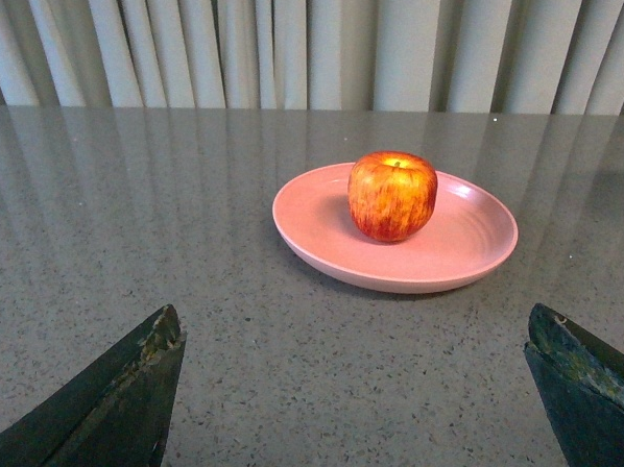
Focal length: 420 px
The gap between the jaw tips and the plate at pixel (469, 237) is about twenty-seven centimetres.
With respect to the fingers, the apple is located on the right.
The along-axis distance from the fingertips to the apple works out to twenty centimetres.
